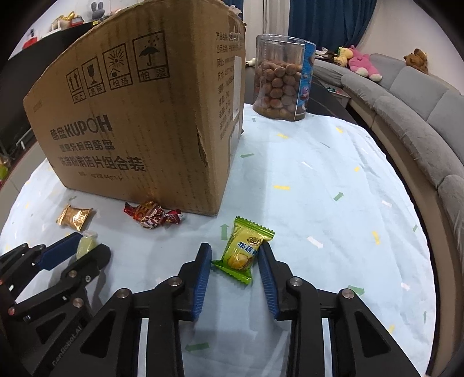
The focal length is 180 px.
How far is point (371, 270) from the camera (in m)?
0.107
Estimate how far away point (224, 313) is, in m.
0.098
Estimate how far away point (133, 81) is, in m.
0.062
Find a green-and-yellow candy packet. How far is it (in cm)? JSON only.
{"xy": [247, 237], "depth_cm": 11.9}
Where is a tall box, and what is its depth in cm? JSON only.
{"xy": [136, 114], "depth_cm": 7.7}
